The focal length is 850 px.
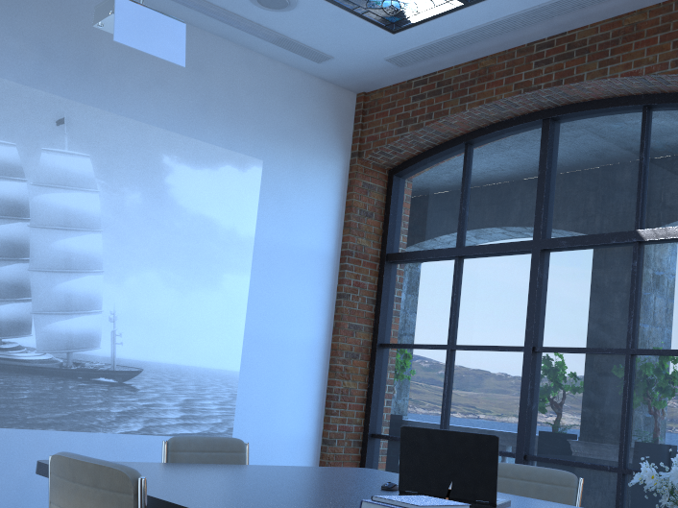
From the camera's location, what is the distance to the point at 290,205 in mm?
7515

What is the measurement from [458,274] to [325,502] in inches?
181

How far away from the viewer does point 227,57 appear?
7.20m

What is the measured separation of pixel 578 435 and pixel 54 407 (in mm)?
3775

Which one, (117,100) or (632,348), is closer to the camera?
(632,348)

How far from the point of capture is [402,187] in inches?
318

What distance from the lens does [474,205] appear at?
24.0 ft

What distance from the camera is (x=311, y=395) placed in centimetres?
752

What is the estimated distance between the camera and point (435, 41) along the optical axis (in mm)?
6749

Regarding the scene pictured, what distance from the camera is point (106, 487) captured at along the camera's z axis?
2.46 meters

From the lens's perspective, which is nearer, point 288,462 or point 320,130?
point 288,462

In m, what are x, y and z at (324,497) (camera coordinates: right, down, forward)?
(-0.05, 0.88, 3.02)

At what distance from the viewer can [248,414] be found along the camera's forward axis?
7.08 meters

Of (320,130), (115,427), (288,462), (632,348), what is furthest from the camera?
(320,130)

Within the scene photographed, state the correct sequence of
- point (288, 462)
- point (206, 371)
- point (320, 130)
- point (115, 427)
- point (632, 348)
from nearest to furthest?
point (632, 348)
point (115, 427)
point (206, 371)
point (288, 462)
point (320, 130)

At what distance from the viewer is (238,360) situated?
278 inches

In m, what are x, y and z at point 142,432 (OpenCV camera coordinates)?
(-1.49, 1.36, 6.47)

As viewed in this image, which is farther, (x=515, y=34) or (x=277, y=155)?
(x=277, y=155)

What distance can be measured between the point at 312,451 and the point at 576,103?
3689 millimetres

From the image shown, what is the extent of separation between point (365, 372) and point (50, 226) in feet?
10.1

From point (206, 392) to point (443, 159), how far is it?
294 cm

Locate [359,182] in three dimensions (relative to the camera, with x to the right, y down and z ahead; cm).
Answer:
(19, -65, 791)

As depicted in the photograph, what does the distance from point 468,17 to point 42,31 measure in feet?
9.91
